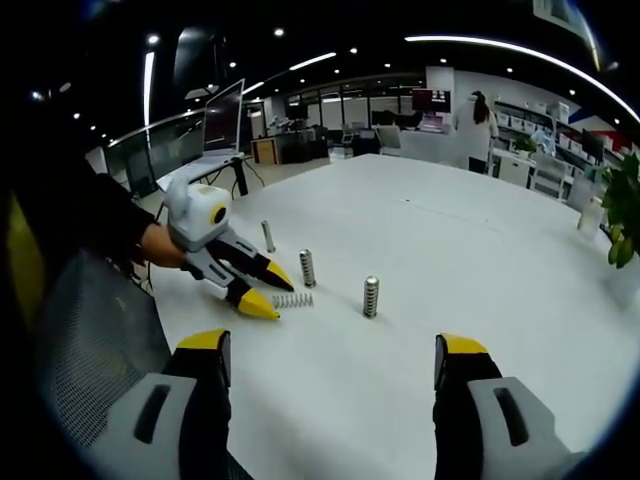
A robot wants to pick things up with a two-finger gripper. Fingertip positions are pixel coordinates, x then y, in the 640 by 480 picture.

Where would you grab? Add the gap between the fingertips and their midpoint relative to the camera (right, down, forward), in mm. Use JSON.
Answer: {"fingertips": [[362, 308], [379, 291]], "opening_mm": 32, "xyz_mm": [48, 63, 230]}

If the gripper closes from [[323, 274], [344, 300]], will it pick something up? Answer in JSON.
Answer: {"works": false, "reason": "misses"}

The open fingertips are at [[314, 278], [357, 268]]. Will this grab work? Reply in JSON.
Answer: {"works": false, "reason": "misses"}

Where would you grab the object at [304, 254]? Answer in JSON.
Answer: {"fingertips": [[295, 271], [320, 268]]}

